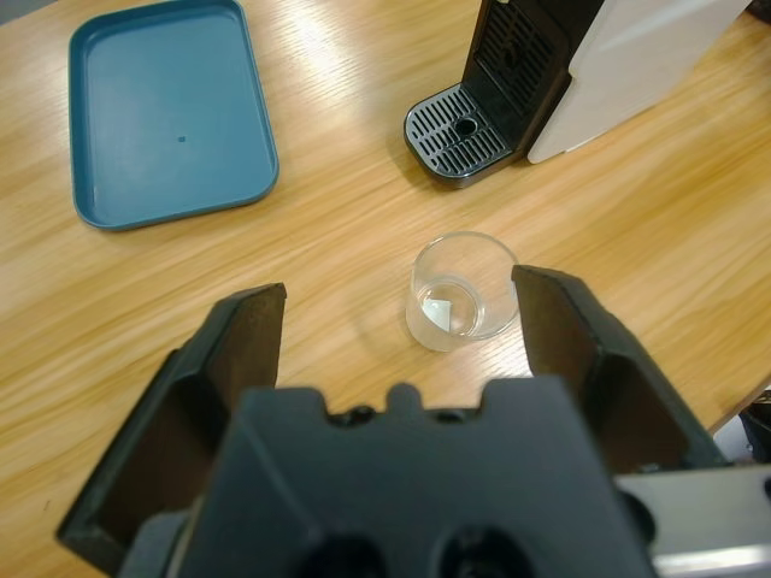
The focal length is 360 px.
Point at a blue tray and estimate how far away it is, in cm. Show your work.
Location: (169, 110)
Endpoints: (69, 131), (261, 91)
Size in the image = √((261 - 69)² + (131 - 91)²) = 196 px
Actual size ≈ 17.3 cm
Depth = focal length × actual size / size in the image = 360 × 17.3 / 196 = 31.8 cm
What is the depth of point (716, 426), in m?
0.28
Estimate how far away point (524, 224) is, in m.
0.32
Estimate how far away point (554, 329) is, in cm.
9.8
